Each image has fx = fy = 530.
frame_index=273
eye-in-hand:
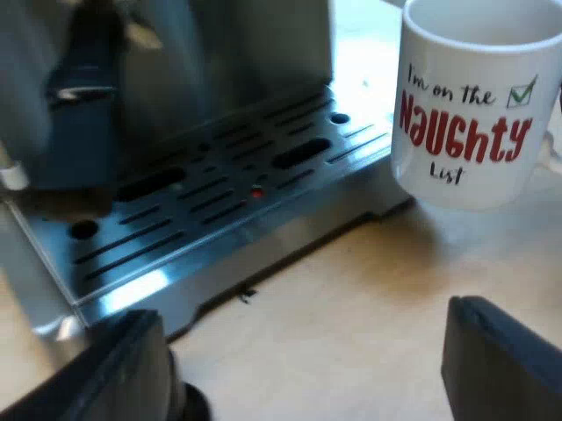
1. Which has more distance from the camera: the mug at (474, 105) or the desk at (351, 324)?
desk
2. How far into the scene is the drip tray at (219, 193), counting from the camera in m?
0.367
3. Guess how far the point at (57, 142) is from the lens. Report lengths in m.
0.169
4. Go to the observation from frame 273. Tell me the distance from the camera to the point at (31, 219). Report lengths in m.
0.341
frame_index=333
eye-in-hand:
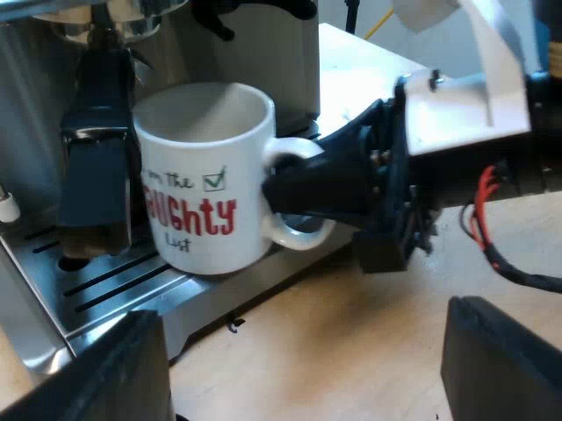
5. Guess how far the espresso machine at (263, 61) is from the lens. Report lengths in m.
0.432
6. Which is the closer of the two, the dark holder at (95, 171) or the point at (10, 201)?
dark holder at (95, 171)
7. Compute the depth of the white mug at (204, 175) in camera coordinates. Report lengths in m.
0.281
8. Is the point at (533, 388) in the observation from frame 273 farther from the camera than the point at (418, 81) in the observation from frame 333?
No.
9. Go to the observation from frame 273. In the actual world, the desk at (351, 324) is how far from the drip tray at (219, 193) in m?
0.127
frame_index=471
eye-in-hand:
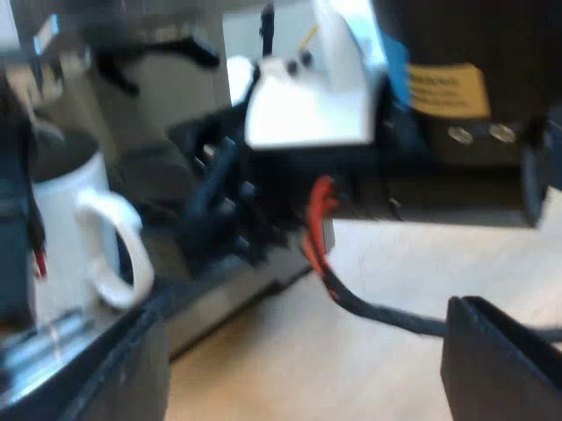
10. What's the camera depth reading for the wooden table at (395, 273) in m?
0.487
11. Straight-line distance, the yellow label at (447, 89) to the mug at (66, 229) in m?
0.238
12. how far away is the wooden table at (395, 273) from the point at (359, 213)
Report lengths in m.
0.294
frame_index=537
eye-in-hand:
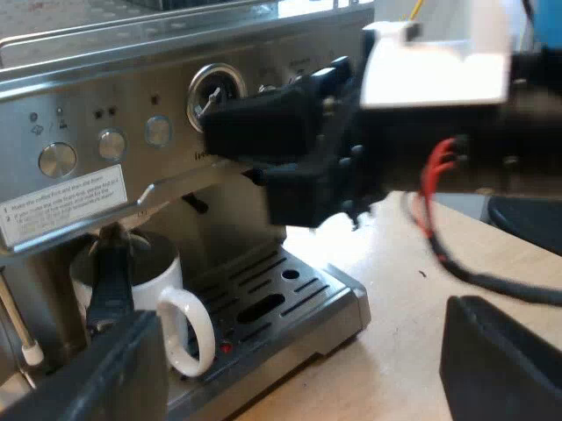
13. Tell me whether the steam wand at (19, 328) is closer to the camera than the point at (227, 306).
Yes.
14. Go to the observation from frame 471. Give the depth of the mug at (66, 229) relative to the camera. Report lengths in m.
0.309
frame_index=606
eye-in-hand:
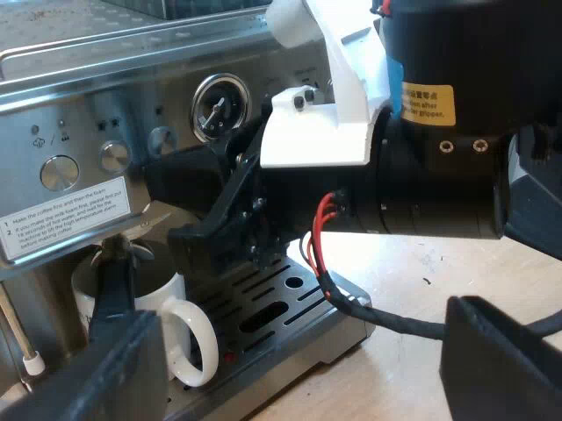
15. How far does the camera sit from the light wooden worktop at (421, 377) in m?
0.516
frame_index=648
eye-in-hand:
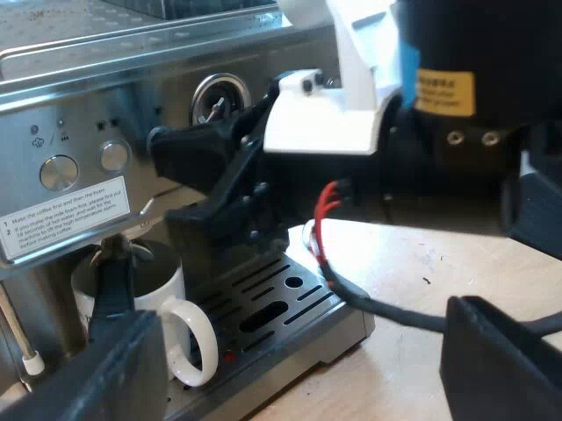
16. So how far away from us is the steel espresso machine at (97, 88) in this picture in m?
0.267
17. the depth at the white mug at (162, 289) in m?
0.387
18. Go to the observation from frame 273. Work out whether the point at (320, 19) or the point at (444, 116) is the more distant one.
point at (320, 19)
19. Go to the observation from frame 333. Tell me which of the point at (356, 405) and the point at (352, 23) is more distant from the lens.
point at (352, 23)
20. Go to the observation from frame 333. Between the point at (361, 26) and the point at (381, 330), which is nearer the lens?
point at (381, 330)
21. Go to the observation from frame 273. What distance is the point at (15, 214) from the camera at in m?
0.344
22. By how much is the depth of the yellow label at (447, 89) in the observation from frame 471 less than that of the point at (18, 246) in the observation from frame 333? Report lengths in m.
0.191
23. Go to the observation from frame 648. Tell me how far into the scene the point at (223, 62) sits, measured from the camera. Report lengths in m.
0.316
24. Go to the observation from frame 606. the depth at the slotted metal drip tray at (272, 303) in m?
0.515
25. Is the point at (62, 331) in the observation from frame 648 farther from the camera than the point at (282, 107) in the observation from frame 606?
Yes.
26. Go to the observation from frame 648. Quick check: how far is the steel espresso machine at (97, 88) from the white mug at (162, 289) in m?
0.167
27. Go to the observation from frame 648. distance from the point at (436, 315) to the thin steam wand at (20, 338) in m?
0.411
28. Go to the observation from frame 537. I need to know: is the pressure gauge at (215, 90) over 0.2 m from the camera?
Yes.
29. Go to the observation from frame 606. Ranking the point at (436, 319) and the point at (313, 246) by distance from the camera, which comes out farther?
point at (436, 319)
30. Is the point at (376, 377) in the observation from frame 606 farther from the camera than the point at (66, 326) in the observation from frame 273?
Yes.
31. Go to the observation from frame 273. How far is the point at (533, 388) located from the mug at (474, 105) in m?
0.202
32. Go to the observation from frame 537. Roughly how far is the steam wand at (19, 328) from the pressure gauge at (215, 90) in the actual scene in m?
0.230
